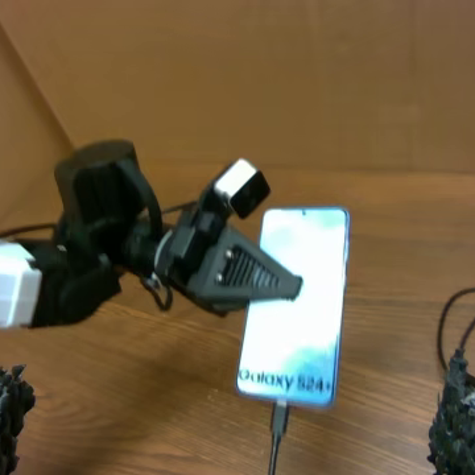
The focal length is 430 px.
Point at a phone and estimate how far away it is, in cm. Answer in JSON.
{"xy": [293, 327], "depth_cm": 31.7}
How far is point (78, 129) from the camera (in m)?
1.047
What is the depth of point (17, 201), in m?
1.058
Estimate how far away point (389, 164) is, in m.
0.745
